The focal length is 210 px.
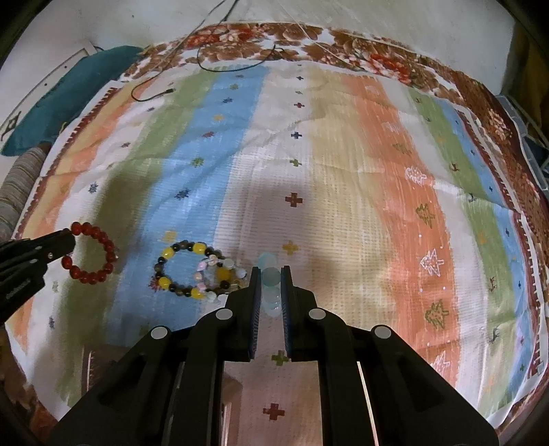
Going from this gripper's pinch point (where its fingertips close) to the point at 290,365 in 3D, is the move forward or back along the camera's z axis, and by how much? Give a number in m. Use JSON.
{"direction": "forward", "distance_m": 0.034}

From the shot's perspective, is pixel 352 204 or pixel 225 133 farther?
pixel 225 133

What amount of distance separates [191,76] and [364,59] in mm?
524

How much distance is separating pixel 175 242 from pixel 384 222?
24.9 cm

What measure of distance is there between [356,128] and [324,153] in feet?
0.33

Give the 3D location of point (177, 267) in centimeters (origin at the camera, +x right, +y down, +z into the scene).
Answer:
(-10.5, 4.7, 21.0)

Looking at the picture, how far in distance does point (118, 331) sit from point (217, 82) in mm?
511

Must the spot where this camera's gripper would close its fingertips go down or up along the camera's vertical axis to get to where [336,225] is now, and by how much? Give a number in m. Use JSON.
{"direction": "up", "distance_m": 0.035}

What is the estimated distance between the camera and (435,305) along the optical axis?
184mm

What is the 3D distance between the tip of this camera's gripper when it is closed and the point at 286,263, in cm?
8.3

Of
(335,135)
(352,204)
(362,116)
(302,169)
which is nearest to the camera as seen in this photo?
(352,204)

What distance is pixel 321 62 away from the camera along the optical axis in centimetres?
46.6

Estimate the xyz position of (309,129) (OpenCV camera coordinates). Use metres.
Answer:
(0.055, -0.147, 0.302)

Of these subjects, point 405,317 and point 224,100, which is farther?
point 224,100

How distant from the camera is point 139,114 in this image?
35.8cm

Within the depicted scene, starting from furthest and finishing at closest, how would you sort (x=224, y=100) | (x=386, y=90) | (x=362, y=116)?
(x=386, y=90) > (x=224, y=100) > (x=362, y=116)

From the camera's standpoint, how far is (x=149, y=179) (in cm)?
26.6

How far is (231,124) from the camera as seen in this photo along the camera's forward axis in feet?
1.05

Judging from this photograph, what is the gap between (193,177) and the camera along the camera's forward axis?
0.27m

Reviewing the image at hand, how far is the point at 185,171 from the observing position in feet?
0.89

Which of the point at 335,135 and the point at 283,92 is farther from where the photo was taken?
the point at 283,92

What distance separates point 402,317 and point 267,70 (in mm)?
571

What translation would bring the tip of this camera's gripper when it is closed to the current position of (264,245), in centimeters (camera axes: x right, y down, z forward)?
(-1.1, -1.4, 9.1)

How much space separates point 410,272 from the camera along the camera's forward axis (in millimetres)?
205

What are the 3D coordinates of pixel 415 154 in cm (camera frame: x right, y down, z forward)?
(25.0, -12.4, 29.8)

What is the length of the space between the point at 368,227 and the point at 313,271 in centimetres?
8.5

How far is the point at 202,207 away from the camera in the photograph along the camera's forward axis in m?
0.24
